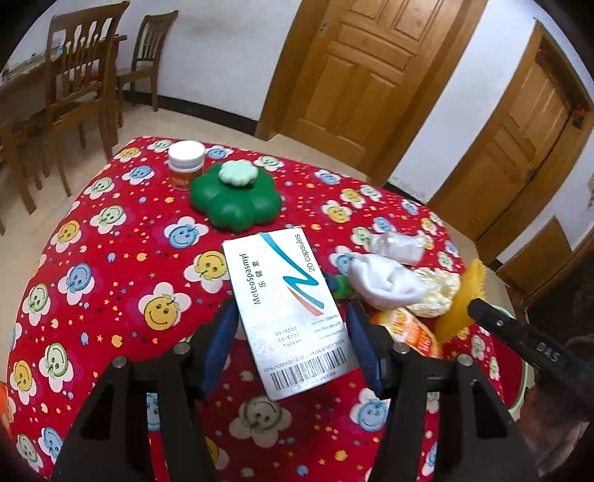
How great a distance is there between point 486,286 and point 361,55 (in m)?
2.007

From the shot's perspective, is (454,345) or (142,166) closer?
(454,345)

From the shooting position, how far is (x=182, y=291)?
157 mm

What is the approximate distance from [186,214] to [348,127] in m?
1.584

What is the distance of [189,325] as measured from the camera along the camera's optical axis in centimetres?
14.3

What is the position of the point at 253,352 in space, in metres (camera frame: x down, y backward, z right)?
(0.049, -0.095, -0.019)

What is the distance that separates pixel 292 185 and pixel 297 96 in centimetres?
150.4

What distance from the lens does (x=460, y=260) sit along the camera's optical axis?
0.319m

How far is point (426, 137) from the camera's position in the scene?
114.5 cm

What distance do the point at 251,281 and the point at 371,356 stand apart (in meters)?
0.068

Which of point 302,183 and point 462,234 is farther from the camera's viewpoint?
point 462,234

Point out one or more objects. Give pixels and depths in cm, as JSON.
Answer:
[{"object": "white medicine box", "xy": [288, 308], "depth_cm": 10.9}, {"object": "green flower-shaped container", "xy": [236, 198], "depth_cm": 20.4}, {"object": "white cap", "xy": [186, 158], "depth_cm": 19.7}]

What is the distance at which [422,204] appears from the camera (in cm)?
147.3

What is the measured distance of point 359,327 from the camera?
94mm

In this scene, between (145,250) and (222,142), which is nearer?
(145,250)

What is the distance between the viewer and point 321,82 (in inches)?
50.51

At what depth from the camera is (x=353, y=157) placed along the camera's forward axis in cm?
160.1

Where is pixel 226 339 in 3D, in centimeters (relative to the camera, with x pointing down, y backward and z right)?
(4.3, -9.4, -3.1)
